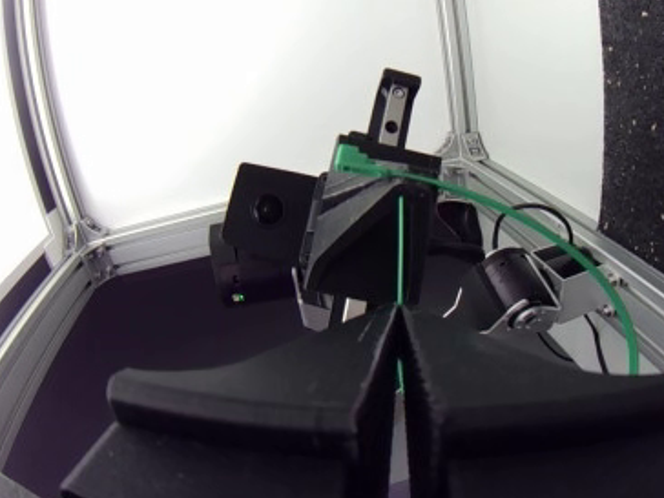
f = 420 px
Which lies at a shorter distance from the camera: the spot at (104, 112) or the spot at (482, 276)? Return JSON.
Answer:
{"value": "spot at (482, 276)"}
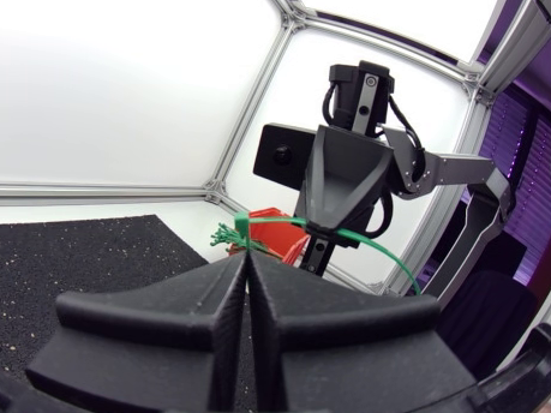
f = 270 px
Which lies at a shorter distance from the camera: the spot at (31, 125) or the spot at (409, 219)? Return JSON.
Answer:
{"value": "spot at (31, 125)"}
